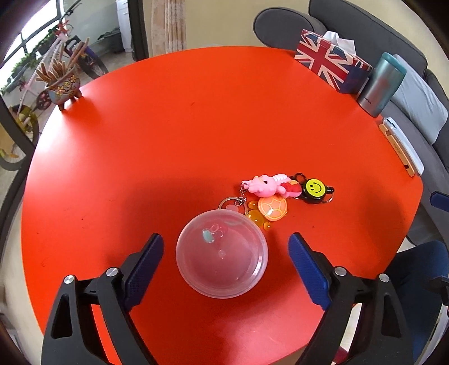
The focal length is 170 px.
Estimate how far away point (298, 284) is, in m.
0.12
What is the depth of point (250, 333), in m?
0.10
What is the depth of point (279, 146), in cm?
17.9
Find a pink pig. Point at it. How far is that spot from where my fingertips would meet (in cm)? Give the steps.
Where the fingertips would meet: at (226, 235), depth ≈ 13.1 cm
Pink pig: at (264, 186), depth ≈ 12.8 cm
Ahead = object depth - fingertip depth = 12.8 - 13.1 = -0.3 cm
Right of the fingertips ≈ 2.8 cm
Down from the fingertips ≈ -3.8 cm
Straight-line distance = √(ahead² + right² + down²) = √((-0.3)² + 2.8² + (-3.8)²) = 4.7 cm
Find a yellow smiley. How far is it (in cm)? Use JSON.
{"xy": [315, 188], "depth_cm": 14.5}
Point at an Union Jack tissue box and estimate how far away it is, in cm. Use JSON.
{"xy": [345, 71], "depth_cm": 22.6}
